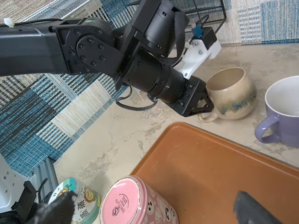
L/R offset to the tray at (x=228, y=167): 0.14 m to the right
